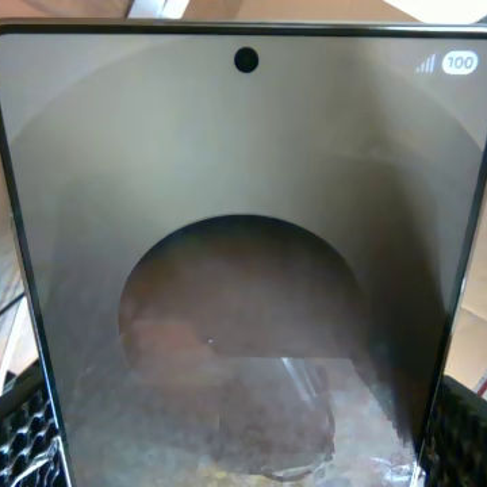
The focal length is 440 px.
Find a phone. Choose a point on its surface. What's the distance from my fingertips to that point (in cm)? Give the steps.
Where the fingertips would meet: pixel (238, 399), depth ≈ 9.5 cm
Phone: pixel (246, 161), depth ≈ 7.3 cm
Ahead = object depth - fingertip depth = 7.3 - 9.5 = -2.2 cm
Right of the fingertips ≈ 0.2 cm
Down from the fingertips ≈ -4.7 cm
Distance = sqrt(ahead^2 + right^2 + down^2) = sqrt((-2.2)^2 + 0.2^2 + (-4.7)^2) = 5.2 cm
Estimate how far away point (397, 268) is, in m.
0.08
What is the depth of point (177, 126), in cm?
7.1
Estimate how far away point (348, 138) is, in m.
0.07
